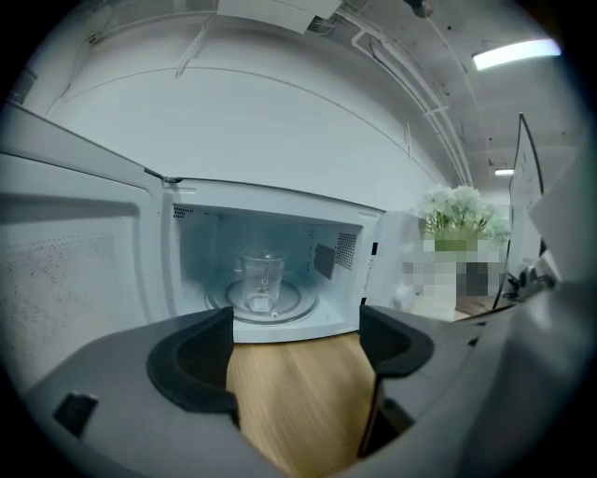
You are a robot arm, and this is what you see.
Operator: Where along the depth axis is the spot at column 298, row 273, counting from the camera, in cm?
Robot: about 47.0 centimetres
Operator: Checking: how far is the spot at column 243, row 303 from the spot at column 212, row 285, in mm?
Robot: about 111 millimetres
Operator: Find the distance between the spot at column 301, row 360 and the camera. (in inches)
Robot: about 7.4 inches
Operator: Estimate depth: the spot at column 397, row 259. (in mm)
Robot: about 206 millimetres
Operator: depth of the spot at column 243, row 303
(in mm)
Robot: about 254 millimetres
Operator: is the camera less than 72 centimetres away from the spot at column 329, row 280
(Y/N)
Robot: Y
